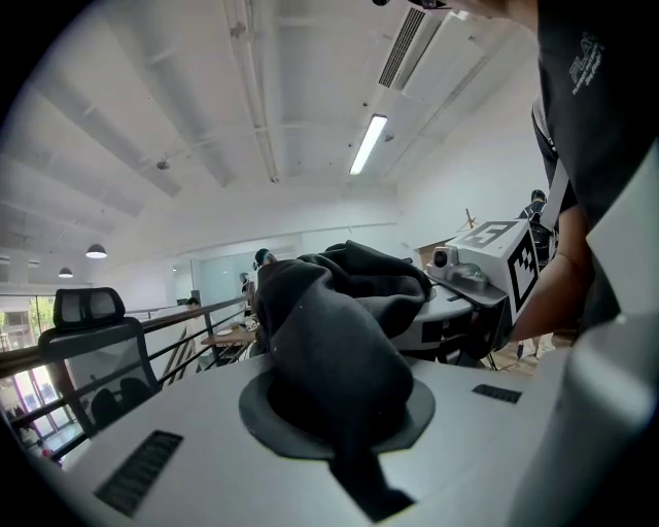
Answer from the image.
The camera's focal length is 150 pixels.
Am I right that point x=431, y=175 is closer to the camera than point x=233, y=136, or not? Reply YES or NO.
NO
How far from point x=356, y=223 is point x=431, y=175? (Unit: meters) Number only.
1.81
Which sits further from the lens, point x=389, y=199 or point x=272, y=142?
point x=389, y=199
